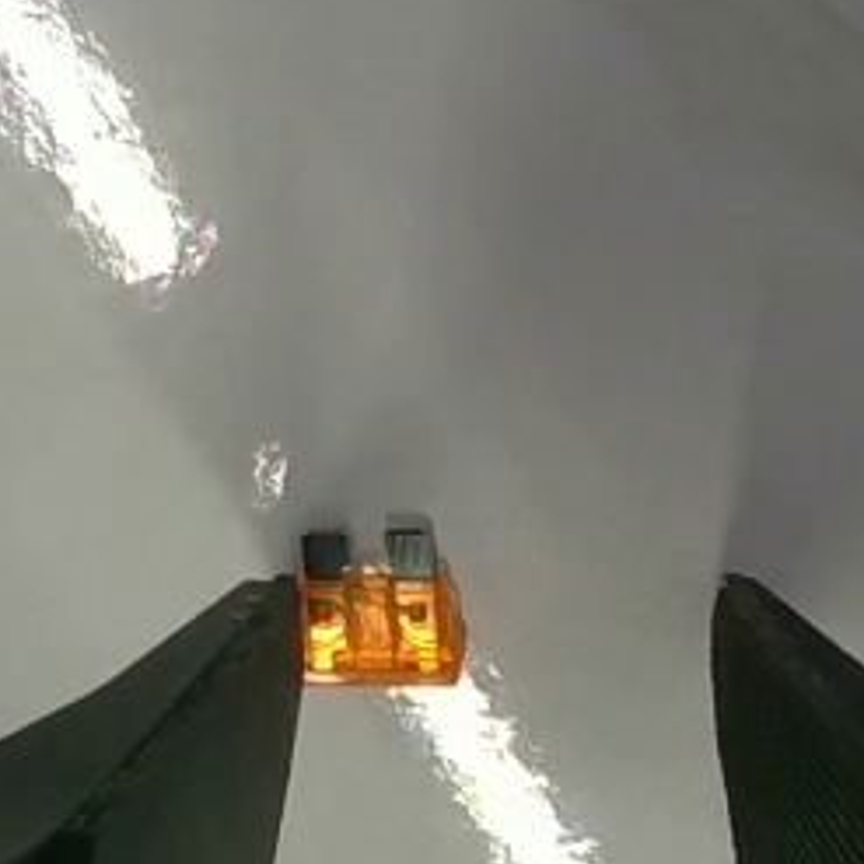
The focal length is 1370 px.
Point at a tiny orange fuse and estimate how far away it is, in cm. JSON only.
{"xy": [383, 624], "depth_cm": 15.4}
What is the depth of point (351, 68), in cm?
13.1
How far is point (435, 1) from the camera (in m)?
0.128
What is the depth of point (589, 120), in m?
0.131
